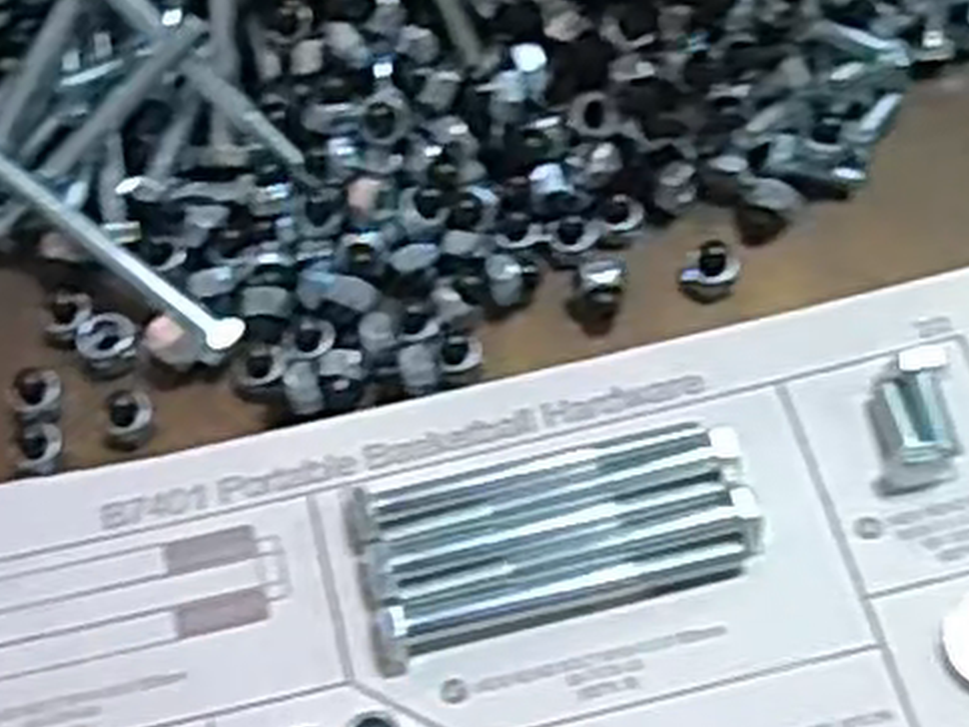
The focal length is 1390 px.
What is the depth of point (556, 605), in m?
0.39
